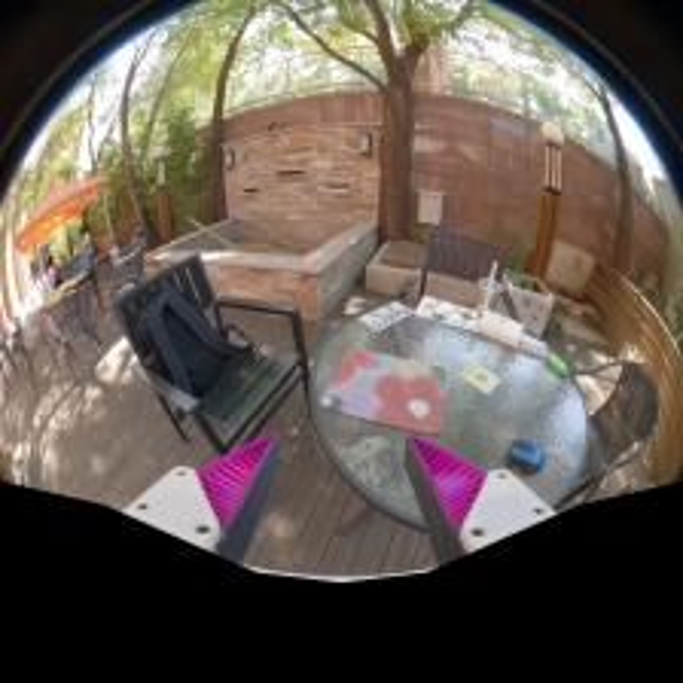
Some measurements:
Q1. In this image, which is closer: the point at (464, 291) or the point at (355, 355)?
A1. The point at (355, 355) sits closer.

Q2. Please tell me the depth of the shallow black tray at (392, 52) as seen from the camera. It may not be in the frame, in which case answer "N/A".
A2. N/A

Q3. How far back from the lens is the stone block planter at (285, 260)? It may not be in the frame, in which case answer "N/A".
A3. 204.5 cm, roughly.

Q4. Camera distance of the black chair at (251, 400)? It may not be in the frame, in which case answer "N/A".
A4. About 93.8 cm.

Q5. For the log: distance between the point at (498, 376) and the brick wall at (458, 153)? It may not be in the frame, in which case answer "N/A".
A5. 328.4 cm

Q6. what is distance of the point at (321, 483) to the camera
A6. Approximately 108.0 cm.

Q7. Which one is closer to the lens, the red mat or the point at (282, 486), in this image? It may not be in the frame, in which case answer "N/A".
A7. The red mat, I think.

